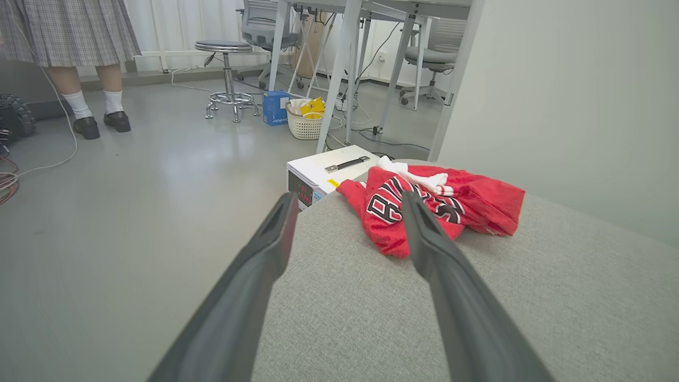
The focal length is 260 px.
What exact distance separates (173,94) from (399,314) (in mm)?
2660

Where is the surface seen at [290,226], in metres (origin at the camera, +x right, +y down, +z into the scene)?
(-0.017, 0.016, 0.094)

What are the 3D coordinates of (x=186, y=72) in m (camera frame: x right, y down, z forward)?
(-1.473, -1.073, 2.476)

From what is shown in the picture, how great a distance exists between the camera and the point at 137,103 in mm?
1957

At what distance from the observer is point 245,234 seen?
84.3 cm

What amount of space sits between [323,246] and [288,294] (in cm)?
7.1

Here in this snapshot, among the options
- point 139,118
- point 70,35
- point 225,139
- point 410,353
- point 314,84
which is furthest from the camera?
point 314,84

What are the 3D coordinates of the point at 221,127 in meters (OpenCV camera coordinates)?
(-0.740, -0.352, 1.628)

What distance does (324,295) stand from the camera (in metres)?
0.258

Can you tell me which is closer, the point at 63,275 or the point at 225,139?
the point at 63,275

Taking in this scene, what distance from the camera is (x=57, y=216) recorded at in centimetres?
85.0

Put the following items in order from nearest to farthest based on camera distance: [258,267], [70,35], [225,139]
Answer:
[258,267] < [70,35] < [225,139]

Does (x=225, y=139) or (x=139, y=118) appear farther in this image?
(x=139, y=118)

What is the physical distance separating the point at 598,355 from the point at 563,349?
0.030m

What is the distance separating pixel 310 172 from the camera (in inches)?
33.38

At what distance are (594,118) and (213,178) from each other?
49.05 inches

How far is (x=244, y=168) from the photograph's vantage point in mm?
1205

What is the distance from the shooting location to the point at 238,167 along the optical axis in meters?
1.210

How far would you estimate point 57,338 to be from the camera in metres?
0.530

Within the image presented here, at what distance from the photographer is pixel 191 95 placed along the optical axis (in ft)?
7.359

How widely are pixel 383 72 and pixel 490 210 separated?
3.090 meters

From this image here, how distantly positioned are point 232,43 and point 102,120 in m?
0.943

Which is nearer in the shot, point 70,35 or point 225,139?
point 70,35
